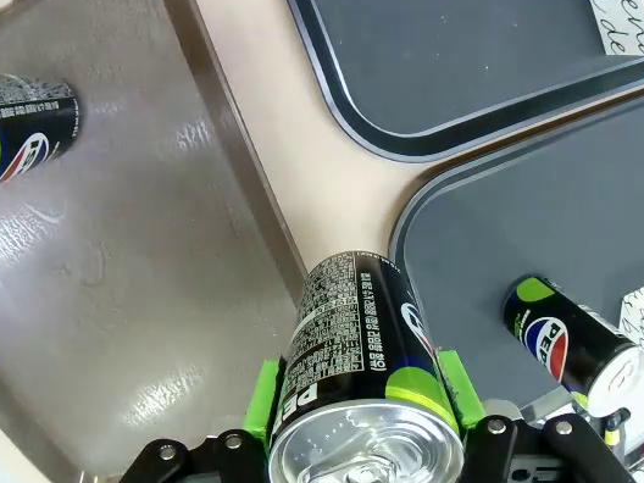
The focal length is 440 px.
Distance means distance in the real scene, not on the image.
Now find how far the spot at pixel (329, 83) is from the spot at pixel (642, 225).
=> 29.8 centimeters
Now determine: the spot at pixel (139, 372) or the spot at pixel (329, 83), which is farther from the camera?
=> the spot at pixel (139, 372)
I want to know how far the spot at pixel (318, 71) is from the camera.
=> 23.7 centimeters
